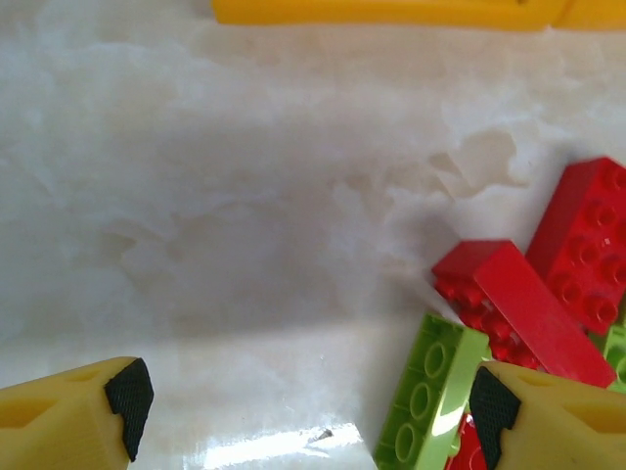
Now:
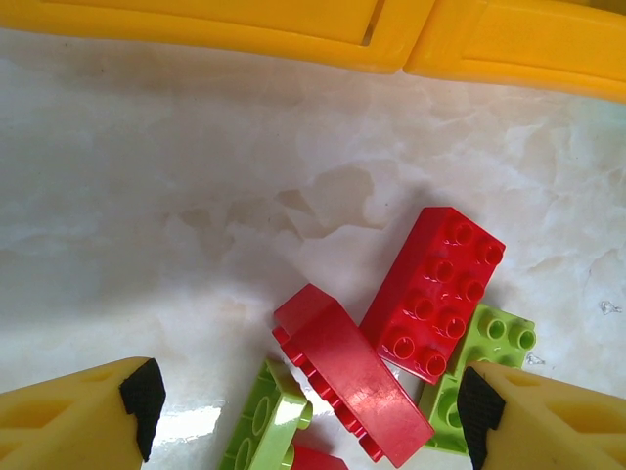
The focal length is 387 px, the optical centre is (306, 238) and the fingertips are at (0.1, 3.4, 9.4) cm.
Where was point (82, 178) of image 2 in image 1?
[264, 152]
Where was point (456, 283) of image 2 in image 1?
[618, 229]
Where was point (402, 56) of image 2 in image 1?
[553, 10]
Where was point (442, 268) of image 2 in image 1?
[604, 215]
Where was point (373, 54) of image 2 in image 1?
[527, 11]
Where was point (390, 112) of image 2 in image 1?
[526, 77]
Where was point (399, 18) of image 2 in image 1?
out of view
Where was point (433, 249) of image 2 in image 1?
[592, 196]
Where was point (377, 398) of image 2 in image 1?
[557, 335]
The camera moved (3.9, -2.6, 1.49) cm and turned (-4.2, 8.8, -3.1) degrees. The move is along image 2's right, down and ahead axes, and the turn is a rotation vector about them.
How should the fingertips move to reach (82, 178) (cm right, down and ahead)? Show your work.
Match in image 1: (264, 152)
Lens distortion: small
Corrected for the turn = (264, 152) rotated by (4.2, -8.8, 3.1) degrees = (207, 115)
Shift in x = 207 - 82 = 125 px
Pixels from centre = 207 - 306 = -99 px
Depth = (focal length * move right - pixels from centre * move ahead) / shift = (387 * 3.9 - (-99) * 1.49) / 125 = (1509.3 - (-147.51)) / 125 = 1656.81 / 125 = 13.3 cm
Right of the camera = (x - centre x) * depth / focal length = (82 - 306) * 13.3 / 387 = -7.7 cm
Down from the camera = (y - centre y) * depth / focal length = (178 - 238) * 13.3 / 387 = -2.1 cm
Offset = (right, down, depth) - fingertips = (-7.7, -2.1, 13.3) - (0.1, 3.4, 9.4) = (-7.8, -5.5, 3.9) cm
If I closed now, would that point be between the fingertips? no
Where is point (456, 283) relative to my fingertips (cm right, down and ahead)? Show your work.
Match in image 1: (618, 229)
Lens distortion: small
Corrected for the turn = (618, 229) rotated by (4.2, -8.8, 3.1) degrees = (532, 217)
Shift in x = 532 - 456 = 76 px
Pixels from centre = 532 - 306 = 226 px
Depth = (focal length * move right - pixels from centre * move ahead) / shift = (387 * 3.9 - 226 * 1.49) / 76 = (1509.3 - 336.74) / 76 = 1172.56 / 76 = 15.4 cm
Right of the camera = (x - centre x) * depth / focal length = (456 - 306) * 15.4 / 387 = 6.0 cm
Down from the camera = (y - centre y) * depth / focal length = (283 - 238) * 15.4 / 387 = 1.8 cm
Offset = (right, down, depth) - fingertips = (6.0, 1.8, 15.4) - (0.1, 3.4, 9.4) = (5.9, -1.6, 6.0) cm
If I closed now, would that point be between the fingertips? no
